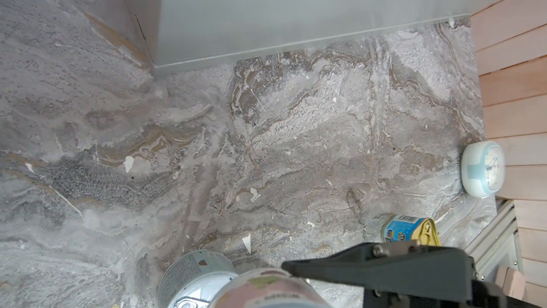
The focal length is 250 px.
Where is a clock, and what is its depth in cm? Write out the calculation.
Pixel: (482, 159)
Edge pixels: (481, 142), (484, 196)
Size in pixels = √((484 − 481)² + (196 − 142)²) = 54 px
True size ≈ 9.4 cm
Distance = focal length × true size / size in pixels = 250 × 9.4 / 54 = 43.5 cm
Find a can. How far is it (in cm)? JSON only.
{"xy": [405, 227], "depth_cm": 34.6}
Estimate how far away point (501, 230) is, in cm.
56.7
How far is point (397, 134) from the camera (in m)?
0.38
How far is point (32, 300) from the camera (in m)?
0.19
